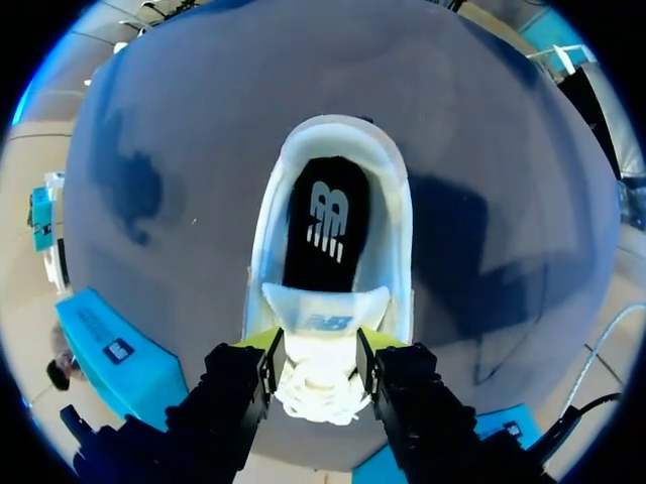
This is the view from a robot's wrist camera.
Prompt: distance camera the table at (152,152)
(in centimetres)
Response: About 19.9 cm

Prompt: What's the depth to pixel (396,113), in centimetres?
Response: About 16.4 cm

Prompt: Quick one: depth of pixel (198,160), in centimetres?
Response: About 19.5 cm

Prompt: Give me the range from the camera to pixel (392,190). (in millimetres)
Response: About 94 mm

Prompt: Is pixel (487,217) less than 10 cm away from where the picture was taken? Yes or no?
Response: No

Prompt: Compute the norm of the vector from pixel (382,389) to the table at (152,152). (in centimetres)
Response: About 33.6 cm

